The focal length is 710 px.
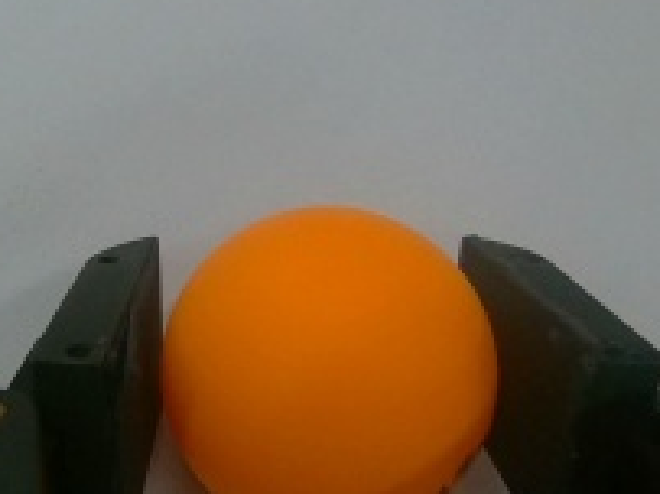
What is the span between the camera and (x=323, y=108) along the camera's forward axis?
138 millimetres

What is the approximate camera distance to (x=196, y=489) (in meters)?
0.098

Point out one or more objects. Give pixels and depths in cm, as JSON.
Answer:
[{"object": "white table sheet", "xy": [525, 47], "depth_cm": 15.1}, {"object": "orange ball", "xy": [330, 372], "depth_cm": 7.4}]

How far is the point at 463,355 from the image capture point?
8.1 centimetres

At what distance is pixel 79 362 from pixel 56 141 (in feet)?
0.243

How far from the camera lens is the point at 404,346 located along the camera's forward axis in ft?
0.253

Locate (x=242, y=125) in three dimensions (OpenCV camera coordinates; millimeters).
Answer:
(-17, -23, 134)

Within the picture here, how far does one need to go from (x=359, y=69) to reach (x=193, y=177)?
42 mm

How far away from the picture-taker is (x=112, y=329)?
0.238 feet

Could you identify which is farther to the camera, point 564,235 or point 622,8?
point 622,8

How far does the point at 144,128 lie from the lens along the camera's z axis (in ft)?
0.432

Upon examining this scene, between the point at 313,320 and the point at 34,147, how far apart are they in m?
0.078

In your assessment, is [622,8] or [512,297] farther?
[622,8]

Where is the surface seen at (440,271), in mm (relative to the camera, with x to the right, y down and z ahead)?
(13, 3, 85)

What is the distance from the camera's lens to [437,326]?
0.080 metres

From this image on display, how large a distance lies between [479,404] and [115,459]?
0.133 feet

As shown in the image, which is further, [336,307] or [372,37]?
[372,37]

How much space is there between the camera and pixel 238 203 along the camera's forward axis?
0.124m
